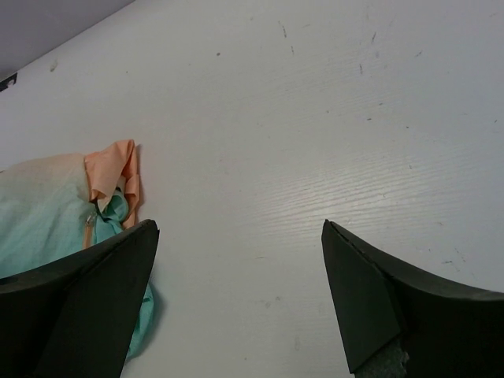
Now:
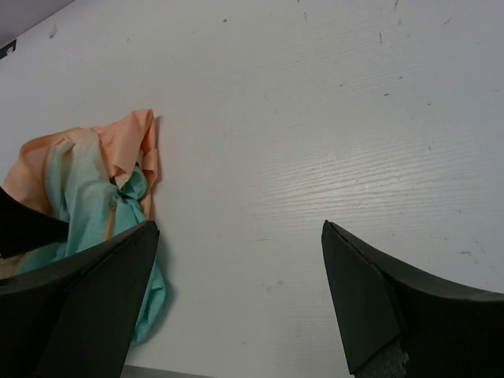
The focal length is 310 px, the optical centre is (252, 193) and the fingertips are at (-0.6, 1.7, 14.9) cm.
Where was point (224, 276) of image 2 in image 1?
[217, 290]
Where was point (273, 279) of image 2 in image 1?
[271, 295]
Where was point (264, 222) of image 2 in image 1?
[259, 240]
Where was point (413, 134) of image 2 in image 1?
[395, 154]
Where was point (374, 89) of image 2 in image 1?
[357, 114]
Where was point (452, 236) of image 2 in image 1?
[435, 247]
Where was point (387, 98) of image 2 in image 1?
[370, 122]
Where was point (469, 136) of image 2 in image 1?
[445, 155]
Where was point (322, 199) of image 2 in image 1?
[315, 217]
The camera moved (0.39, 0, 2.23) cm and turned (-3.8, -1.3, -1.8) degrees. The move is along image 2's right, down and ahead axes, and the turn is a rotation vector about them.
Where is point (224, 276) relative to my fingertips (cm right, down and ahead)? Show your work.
Same point in image 1: (217, 290)
Lens distortion: small
Corrected for the turn = (217, 290) rotated by (3.8, 1.3, 1.8) degrees = (222, 267)
Disparity in y = 267 - 276 = -9 px, too small to triangulate
Depth by eye: about 37.7 cm
Right of the camera = (x - centre x) * depth / focal length = (224 - 252) * 37.7 / 310 = -3.4 cm
Down from the camera = (y - centre y) * depth / focal length = (276 - 193) * 37.7 / 310 = 10.1 cm
From the fingertips = (right, down, depth) - fingertips = (-3.4, 10.1, 37.7) - (-0.6, 1.7, 14.9) = (-2.8, 8.4, 22.8) cm
Between the fingers? no
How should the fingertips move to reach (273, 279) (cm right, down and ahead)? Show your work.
Same point in image 1: (271, 295)
Lens distortion: small
Corrected for the turn = (271, 295) rotated by (3.8, 1.3, 1.8) degrees = (275, 273)
Disparity in y = 273 - 279 = -6 px, too small to triangulate
Depth by eye: about 34.8 cm
Right of the camera = (x - centre x) * depth / focal length = (273 - 252) * 34.8 / 310 = 2.4 cm
Down from the camera = (y - centre y) * depth / focal length = (279 - 193) * 34.8 / 310 = 9.7 cm
From the fingertips = (right, down, depth) - fingertips = (2.4, 9.7, 34.8) - (-0.6, 1.7, 14.9) = (3.0, 8.0, 19.9) cm
Between the fingers? no
